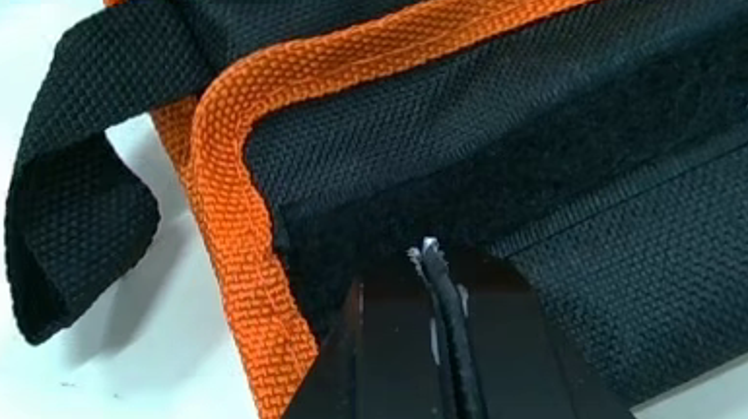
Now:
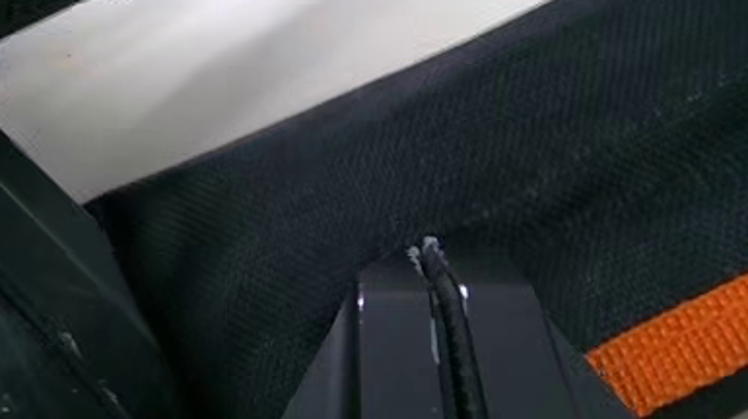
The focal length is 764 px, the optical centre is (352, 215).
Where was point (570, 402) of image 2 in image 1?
on the gripper
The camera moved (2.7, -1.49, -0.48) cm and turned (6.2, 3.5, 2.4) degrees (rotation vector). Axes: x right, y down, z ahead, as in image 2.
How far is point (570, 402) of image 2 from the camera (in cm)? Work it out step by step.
In image 1: it moves with the camera, so can't triangulate
Depth by eye ≈ 6.5 cm
